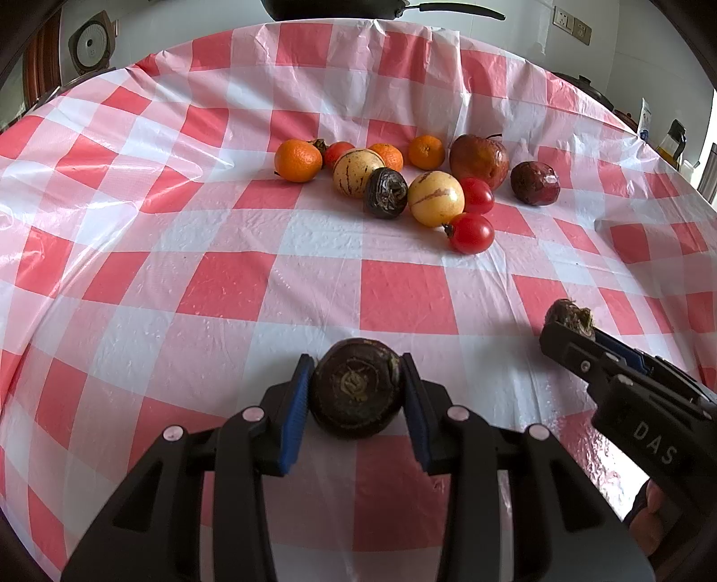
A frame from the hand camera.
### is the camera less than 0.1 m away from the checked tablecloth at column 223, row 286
no

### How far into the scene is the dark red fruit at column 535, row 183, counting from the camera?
0.240 m

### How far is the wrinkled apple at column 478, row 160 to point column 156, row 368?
0.316 m

